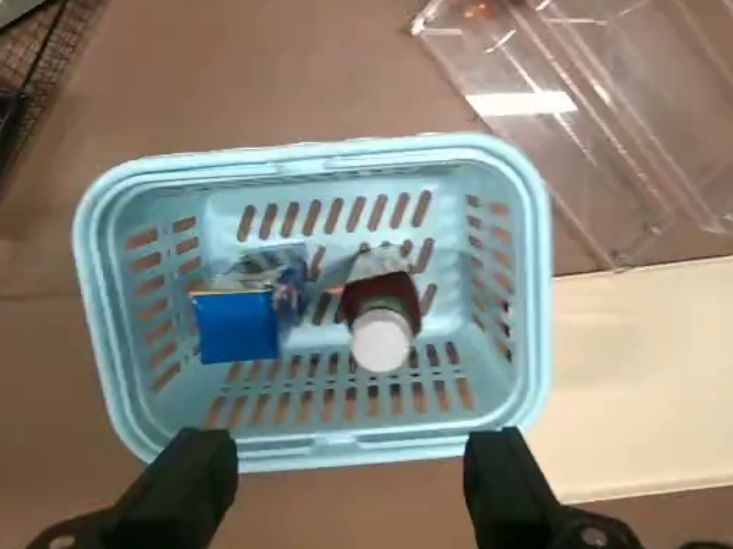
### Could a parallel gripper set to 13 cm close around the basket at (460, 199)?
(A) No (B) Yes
(A) No

